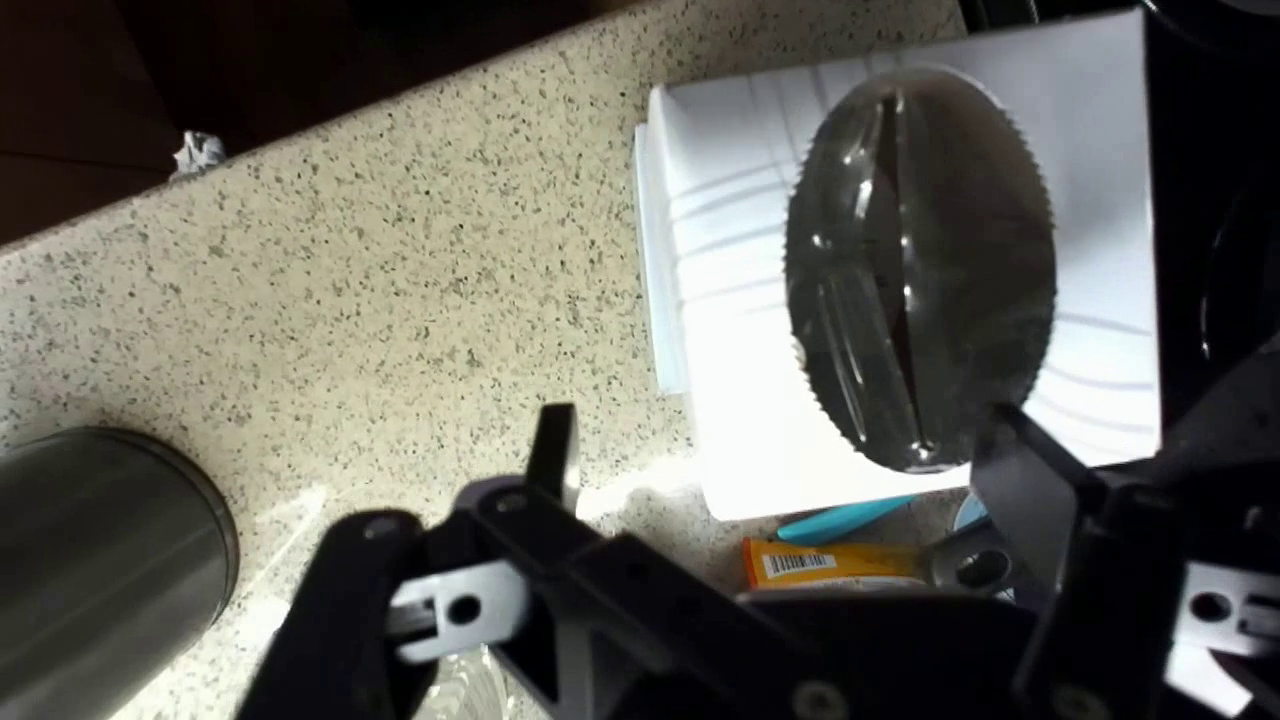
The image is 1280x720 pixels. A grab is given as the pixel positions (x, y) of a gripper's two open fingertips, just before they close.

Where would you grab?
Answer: [[733, 277], [1085, 250]]

